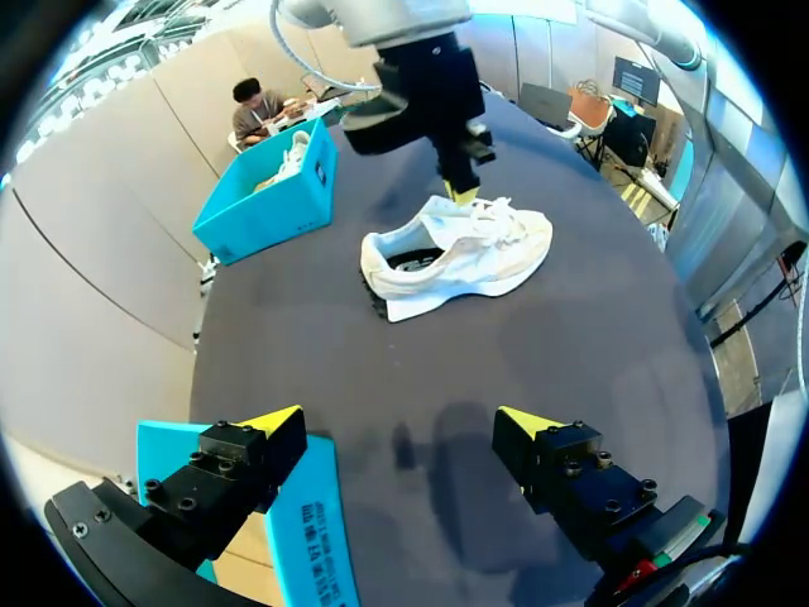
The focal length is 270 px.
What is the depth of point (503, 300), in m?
0.359
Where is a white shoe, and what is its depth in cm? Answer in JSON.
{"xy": [482, 247], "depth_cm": 30.1}
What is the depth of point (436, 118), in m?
0.160
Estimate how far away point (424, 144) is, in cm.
61.7
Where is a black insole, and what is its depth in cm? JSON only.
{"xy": [413, 259], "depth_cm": 36.8}
